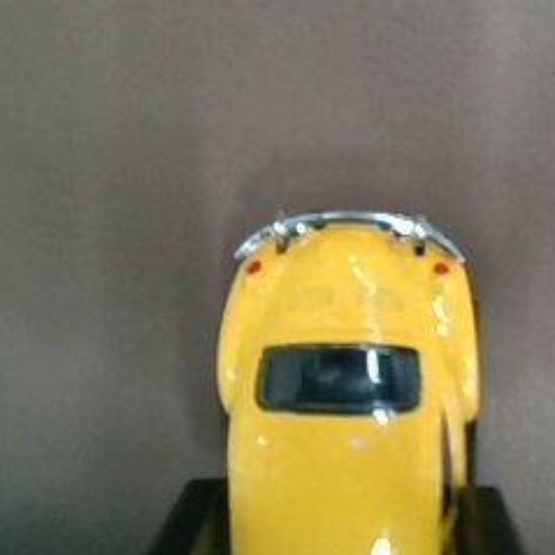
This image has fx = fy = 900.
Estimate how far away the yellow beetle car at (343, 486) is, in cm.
14.5
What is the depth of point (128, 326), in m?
0.174
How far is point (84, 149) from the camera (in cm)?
16.8
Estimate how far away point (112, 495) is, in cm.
18.1
